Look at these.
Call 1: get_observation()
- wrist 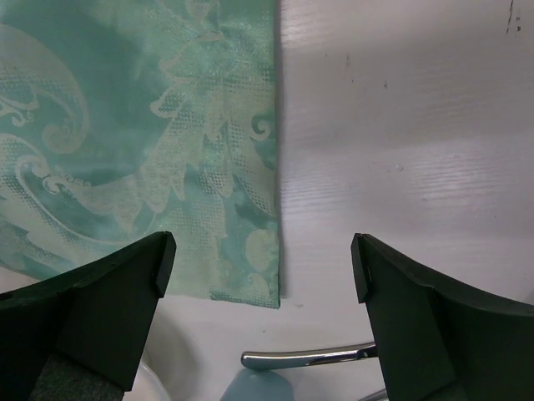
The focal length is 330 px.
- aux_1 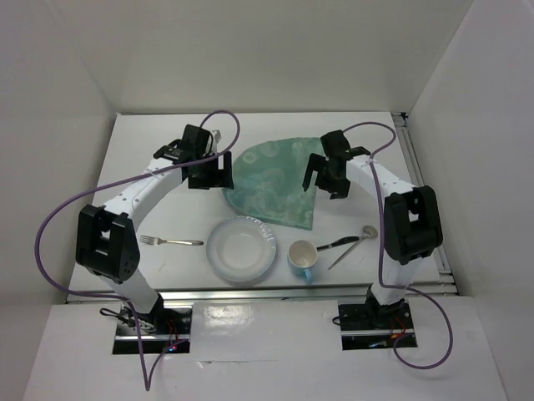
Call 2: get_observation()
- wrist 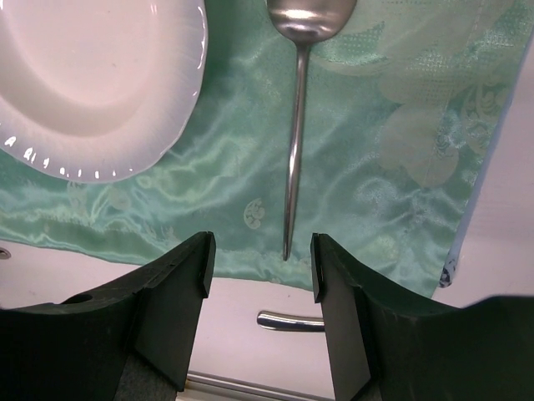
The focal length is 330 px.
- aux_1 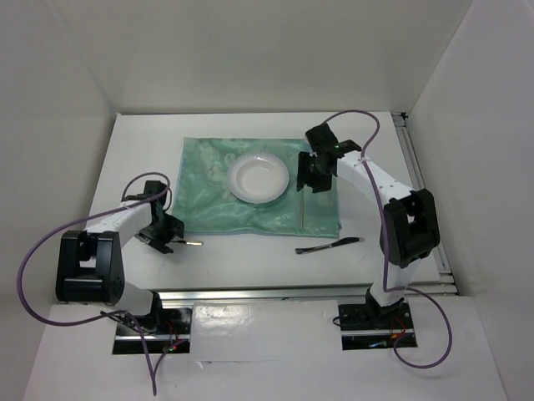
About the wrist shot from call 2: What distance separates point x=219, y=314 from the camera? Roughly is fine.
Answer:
32 centimeters
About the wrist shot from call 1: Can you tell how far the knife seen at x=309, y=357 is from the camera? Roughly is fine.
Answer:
27 centimeters
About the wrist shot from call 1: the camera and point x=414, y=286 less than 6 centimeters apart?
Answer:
no
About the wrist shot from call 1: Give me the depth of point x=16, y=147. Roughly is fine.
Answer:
22 centimeters
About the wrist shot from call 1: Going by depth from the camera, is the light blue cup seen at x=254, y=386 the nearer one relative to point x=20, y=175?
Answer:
no
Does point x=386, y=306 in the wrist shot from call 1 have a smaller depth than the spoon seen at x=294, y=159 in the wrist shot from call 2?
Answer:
yes
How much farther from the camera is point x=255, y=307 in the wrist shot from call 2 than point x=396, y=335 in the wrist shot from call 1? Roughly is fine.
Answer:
20 centimeters
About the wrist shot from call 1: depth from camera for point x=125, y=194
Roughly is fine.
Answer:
22 centimeters
